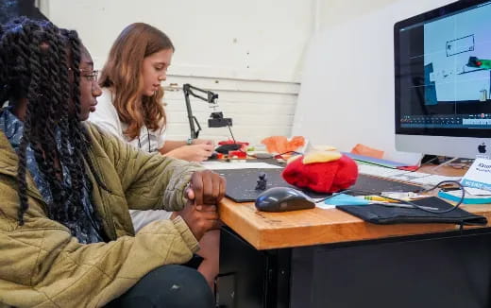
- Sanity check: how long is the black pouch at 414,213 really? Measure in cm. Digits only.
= 25.1
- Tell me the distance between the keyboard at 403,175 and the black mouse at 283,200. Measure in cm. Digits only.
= 57.2
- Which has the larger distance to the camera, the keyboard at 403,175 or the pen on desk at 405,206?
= keyboard
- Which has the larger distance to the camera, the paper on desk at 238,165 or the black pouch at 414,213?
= paper on desk
